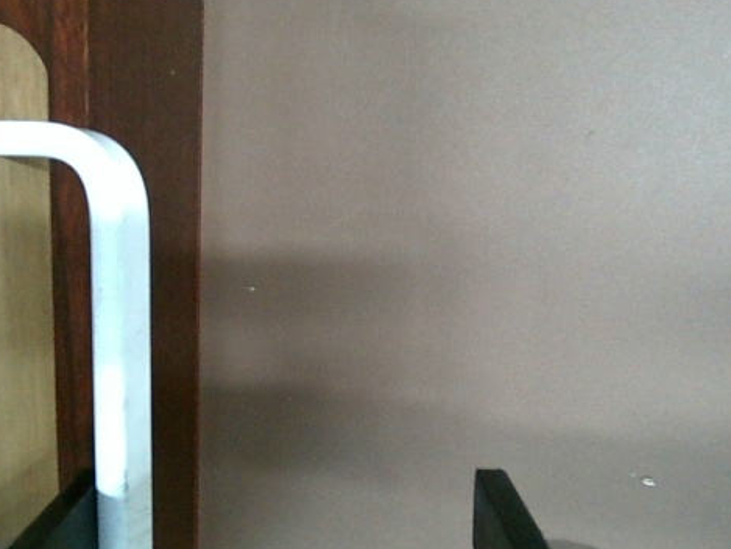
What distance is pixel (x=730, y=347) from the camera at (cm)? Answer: 24.7 cm
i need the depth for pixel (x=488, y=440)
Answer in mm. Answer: 270 mm
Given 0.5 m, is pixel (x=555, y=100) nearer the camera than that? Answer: yes
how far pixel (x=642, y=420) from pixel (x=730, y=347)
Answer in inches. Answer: 1.8 in
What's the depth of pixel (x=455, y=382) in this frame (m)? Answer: 0.269 m
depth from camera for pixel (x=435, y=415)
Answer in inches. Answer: 10.7 in
